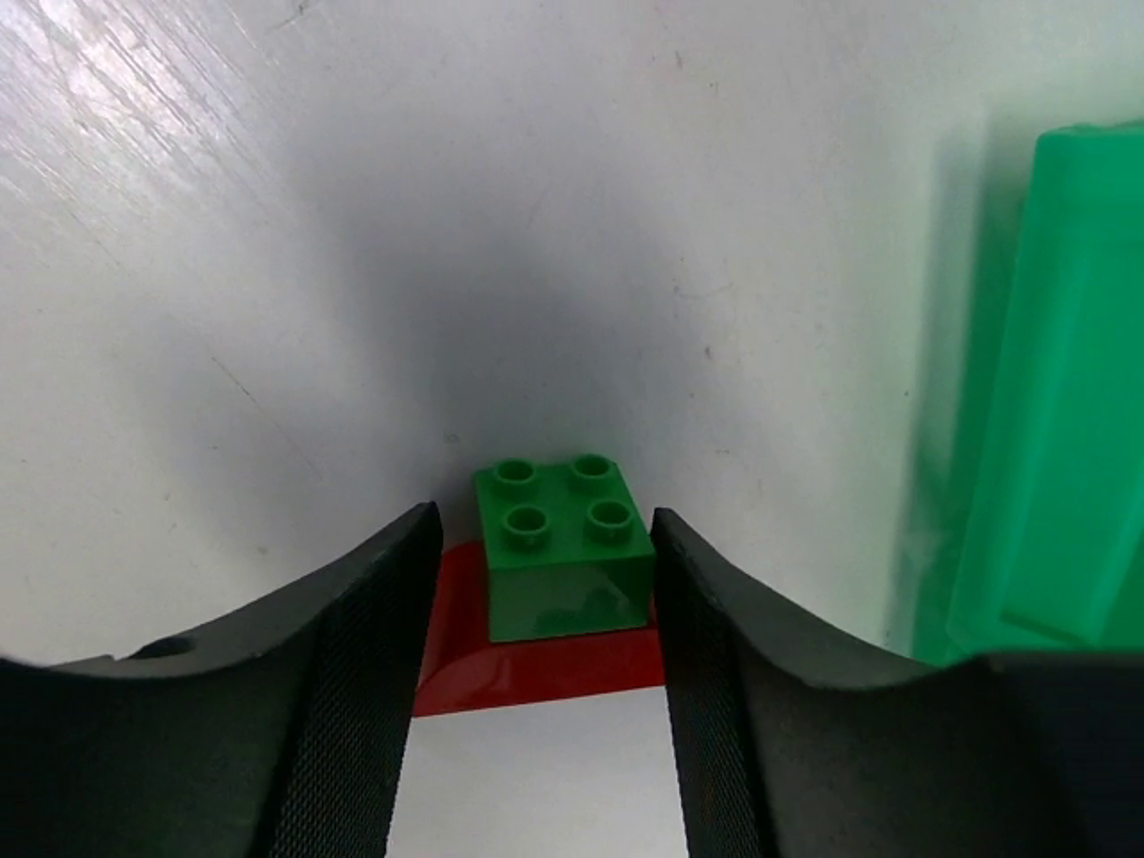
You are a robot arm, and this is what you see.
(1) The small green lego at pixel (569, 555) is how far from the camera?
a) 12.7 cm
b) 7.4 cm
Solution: a
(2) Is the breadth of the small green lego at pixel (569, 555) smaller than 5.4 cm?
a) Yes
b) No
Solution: a
